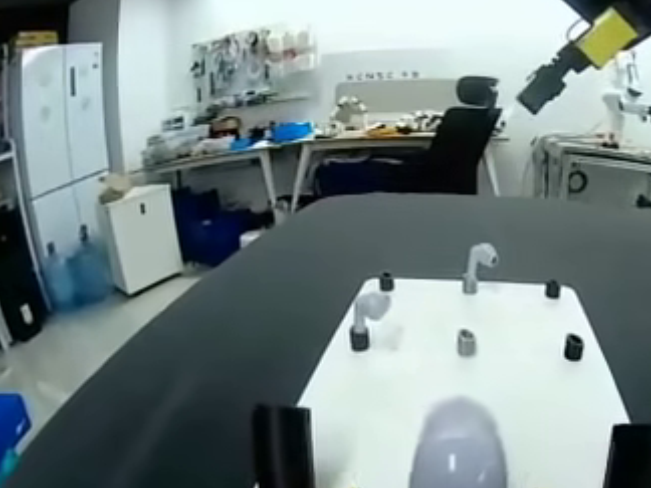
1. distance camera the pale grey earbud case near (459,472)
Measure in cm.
About 7.7 cm.
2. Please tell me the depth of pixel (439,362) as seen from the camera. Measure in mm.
About 212 mm.
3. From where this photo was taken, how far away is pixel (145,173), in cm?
About 330.3 cm.
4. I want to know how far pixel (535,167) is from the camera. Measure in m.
About 2.651 m.
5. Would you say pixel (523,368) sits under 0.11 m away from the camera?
No.
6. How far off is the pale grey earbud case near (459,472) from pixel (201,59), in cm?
About 387.4 cm.
